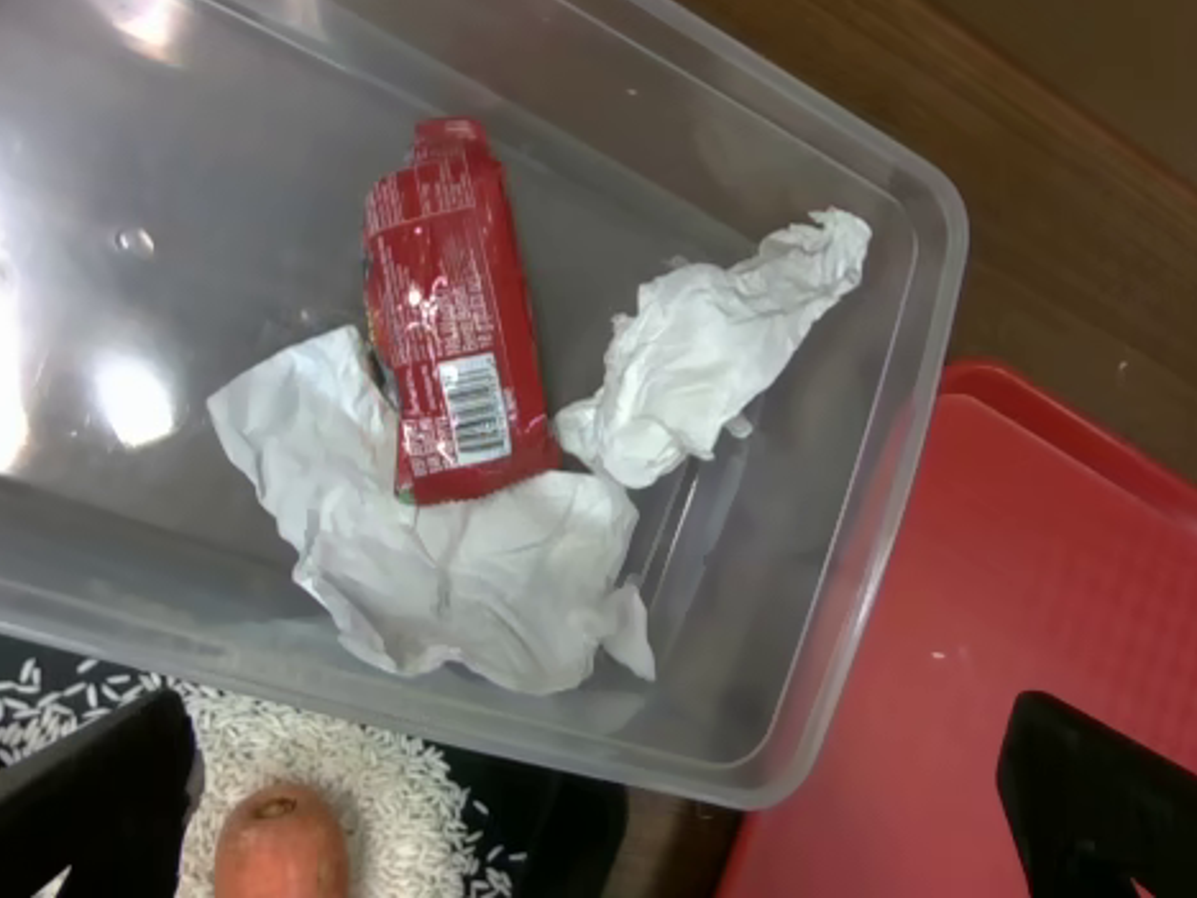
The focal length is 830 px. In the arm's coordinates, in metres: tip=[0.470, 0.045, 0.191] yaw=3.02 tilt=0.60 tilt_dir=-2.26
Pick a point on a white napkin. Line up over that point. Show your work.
White napkin: at (469, 582)
Going straight down, the gripper lands at: (413, 571)
Gap right in the picture ~ 0.018 m
Gap up in the picture ~ -0.005 m
Picture right, in the arm's axes = (cos(yaw), sin(yaw)) = (cos(3.02), sin(3.02)) = (-0.993, 0.121)
Picture up, in the arm's axes = (-sin(yaw), cos(yaw)) = (-0.121, -0.993)
Move = gap right * picture right + gap up * picture up = 0.018 * (-0.993, 0.121) + (-0.005) * (-0.121, -0.993) = (-0.017, 0.007) m
Target = tip + move = (0.470, 0.045) + (-0.017, 0.007) = (0.453, 0.052) m
Distance to move = sqrt((-0.017)**2 + 0.007**2) = 0.018 m
Already lined up (within 0.02 m)? 0.018 < 0.02, so yes
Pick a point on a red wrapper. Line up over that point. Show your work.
Red wrapper: at (446, 295)
Going straight down, the gripper lands at: (413, 571)
Gap right in the picture ~ 0.008 m
Gap up in the picture ~ 0.083 m
Picture right, in the arm's axes = (cos(yaw), sin(yaw)) = (cos(3.02), sin(3.02)) = (-0.993, 0.121)
Picture up, in the arm's axes = (-sin(yaw), cos(yaw)) = (-0.121, -0.993)
Move = gap right * picture right + gap up * picture up = 0.008 * (-0.993, 0.121) + 0.083 * (-0.121, -0.993) = (-0.018, -0.081) m
Target = tip + move = (0.470, 0.045) + (-0.018, -0.081) = (0.452, -0.036) m
Distance to move = sqrt((-0.018)**2 + (-0.081)**2) = 0.083 m
Already lined up (within 0.02 m)? 0.083 >= 0.02, so no
